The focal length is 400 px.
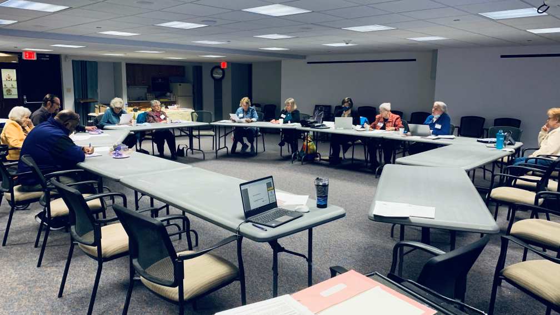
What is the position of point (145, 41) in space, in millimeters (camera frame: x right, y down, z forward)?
(-2996, -2570, 8836)

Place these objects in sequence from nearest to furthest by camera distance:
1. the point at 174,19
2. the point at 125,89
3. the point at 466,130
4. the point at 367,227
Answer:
the point at 367,227, the point at 174,19, the point at 466,130, the point at 125,89

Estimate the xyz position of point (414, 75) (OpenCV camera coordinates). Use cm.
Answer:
(355, -217, 1046)

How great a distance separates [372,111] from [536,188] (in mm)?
7188

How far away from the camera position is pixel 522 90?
8633 millimetres

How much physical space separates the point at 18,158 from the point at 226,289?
131 inches

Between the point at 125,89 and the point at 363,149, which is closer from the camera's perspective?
the point at 363,149

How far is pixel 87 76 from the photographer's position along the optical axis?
14.0 metres

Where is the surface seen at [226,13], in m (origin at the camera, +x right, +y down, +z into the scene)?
(-0.69, -1.86, 5.14)

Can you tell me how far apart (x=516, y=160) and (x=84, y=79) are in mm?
13583

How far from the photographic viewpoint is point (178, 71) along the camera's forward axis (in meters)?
16.4

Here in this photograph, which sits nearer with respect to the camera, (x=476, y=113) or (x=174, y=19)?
(x=174, y=19)

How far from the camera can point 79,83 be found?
546 inches

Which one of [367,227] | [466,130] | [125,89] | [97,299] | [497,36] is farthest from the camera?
[125,89]

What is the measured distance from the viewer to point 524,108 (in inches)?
340

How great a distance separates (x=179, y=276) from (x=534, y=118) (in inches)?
355

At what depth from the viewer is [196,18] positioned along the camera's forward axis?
18.3ft

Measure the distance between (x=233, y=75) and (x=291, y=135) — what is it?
820cm

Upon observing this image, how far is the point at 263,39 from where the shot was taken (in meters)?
7.95

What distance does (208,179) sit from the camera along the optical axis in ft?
10.9

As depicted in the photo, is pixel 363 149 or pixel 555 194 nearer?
pixel 555 194

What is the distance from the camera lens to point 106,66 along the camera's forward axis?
14422 mm

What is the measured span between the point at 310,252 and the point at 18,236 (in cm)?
302
